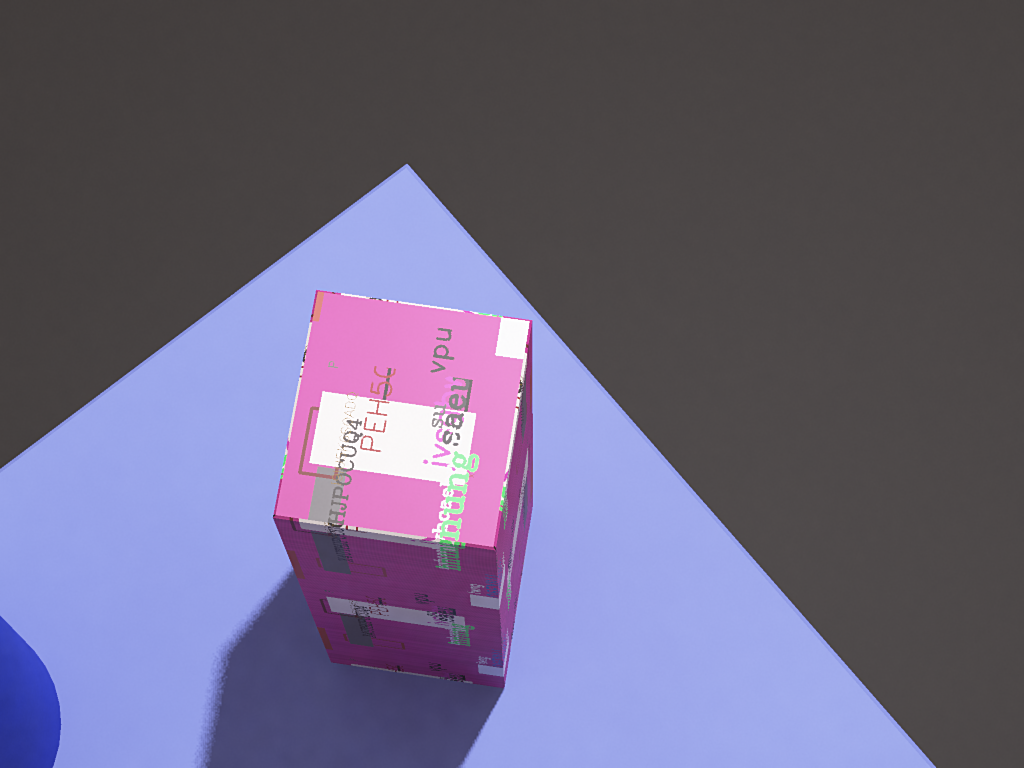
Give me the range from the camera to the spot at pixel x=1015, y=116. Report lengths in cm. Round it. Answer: 178
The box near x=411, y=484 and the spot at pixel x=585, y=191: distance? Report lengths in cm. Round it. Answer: 106
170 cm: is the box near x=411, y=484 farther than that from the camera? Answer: no
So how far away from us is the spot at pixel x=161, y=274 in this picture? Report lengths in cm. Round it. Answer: 175
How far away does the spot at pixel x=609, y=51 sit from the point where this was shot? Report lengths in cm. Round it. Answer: 180
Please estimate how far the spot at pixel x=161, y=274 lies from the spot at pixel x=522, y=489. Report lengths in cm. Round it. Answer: 95
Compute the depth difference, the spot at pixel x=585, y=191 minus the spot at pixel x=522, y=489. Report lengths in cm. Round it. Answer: 93
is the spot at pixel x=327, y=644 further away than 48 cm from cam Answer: yes
